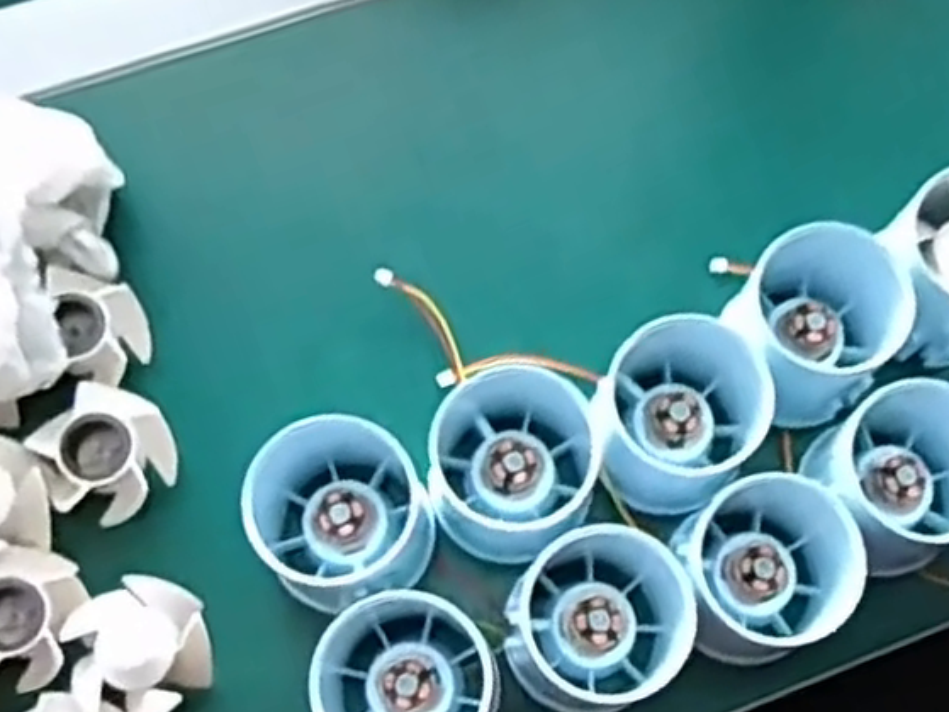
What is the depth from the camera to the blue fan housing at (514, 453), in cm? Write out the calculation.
Edges: (516, 364), (516, 567)
Actual size across the view ≈ 6.7 cm
Size in the image = 567 - 364 = 203 px
Focal length ≈ 1110 px
Depth = focal length × actual size / size in the image = 1110 × 6.7 / 203 = 36.6 cm
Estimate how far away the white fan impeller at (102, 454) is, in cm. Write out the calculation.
Edges: (49, 498), (159, 408)
Actual size across the view ≈ 4.7 cm
Size in the image = √((159 - 49)² + (498 - 408)²) = 142 px
Depth = focal length × actual size / size in the image = 1110 × 4.7 / 142 = 36.7 cm
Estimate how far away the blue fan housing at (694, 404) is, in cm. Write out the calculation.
Edges: (682, 313), (682, 518)
Actual size across the view ≈ 6.8 cm
Size in the image = 518 - 313 = 205 px
Depth = focal length × actual size / size in the image = 1110 × 6.8 / 205 = 36.8 cm
